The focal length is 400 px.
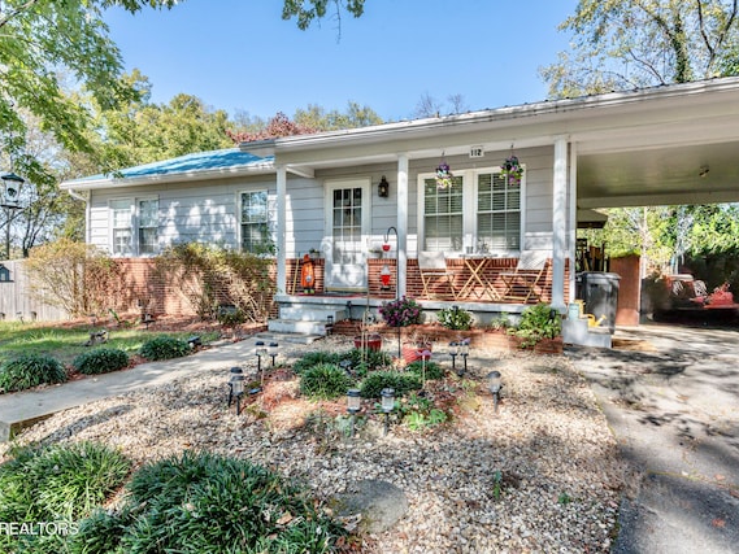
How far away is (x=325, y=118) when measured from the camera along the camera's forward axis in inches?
1096

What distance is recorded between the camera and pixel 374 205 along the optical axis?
8.33 metres

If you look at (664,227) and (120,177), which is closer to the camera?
(120,177)

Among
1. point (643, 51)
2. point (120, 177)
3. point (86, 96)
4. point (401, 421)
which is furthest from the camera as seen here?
point (86, 96)

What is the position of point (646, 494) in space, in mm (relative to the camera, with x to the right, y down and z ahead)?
(1581, 1245, 2243)

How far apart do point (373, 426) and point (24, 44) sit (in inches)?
378

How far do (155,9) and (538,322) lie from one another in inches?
323

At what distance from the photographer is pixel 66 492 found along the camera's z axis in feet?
7.57

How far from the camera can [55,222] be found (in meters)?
21.2

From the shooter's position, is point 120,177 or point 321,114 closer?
point 120,177

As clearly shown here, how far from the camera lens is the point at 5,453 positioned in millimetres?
3006

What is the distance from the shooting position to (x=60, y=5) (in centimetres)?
671

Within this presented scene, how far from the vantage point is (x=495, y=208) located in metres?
7.38

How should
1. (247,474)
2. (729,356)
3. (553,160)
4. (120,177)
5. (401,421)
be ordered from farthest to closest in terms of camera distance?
(120,177) > (553,160) > (729,356) > (401,421) > (247,474)

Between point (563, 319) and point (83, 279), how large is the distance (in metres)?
11.0

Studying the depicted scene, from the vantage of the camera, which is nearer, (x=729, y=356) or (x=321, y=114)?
(x=729, y=356)

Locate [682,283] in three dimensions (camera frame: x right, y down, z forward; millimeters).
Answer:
(7804, 159, 9770)

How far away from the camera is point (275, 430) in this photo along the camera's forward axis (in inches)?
121

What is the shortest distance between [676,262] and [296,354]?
13.9 meters

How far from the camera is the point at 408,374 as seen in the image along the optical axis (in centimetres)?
393

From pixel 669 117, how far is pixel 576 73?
1195 cm

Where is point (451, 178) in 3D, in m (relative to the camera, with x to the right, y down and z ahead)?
(1.41, -1.70, 6.80)

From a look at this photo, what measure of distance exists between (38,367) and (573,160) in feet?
25.5
